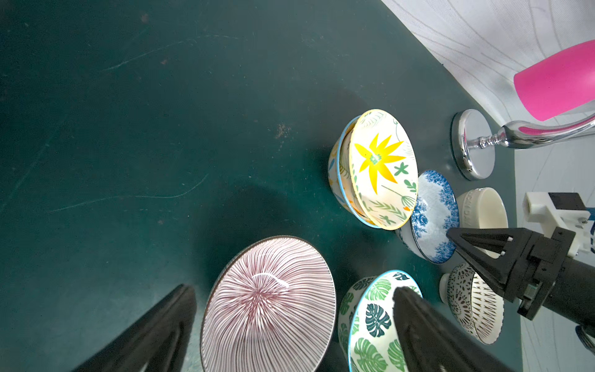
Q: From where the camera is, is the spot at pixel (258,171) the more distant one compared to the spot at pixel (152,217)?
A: Yes
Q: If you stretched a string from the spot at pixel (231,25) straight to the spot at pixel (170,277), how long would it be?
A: About 244mm
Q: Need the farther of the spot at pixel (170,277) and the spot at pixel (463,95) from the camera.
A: The spot at pixel (463,95)
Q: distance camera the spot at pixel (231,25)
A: About 227mm
